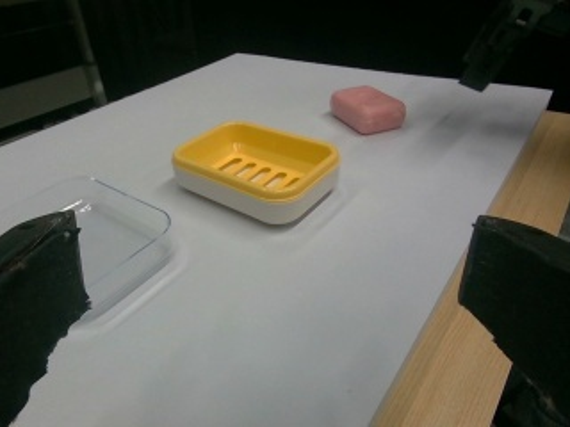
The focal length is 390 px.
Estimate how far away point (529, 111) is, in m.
0.432
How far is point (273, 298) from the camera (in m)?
0.243
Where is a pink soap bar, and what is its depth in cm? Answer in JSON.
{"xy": [367, 109], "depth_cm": 40.5}
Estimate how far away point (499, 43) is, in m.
0.319
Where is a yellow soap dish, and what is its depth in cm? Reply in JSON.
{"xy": [255, 168], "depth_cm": 35.9}
